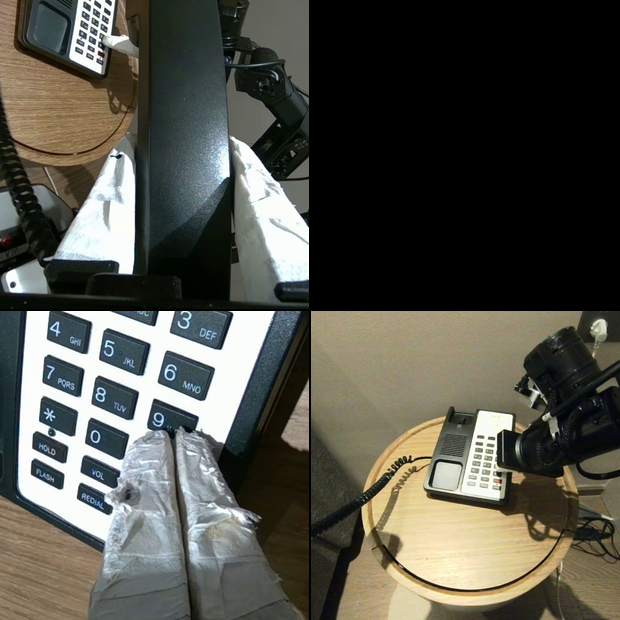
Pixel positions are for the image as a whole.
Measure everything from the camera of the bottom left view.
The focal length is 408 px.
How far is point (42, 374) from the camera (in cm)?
13.3
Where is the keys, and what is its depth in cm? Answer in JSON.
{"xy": [122, 360], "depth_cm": 11.9}
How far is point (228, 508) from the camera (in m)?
0.093
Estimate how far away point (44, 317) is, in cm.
12.4
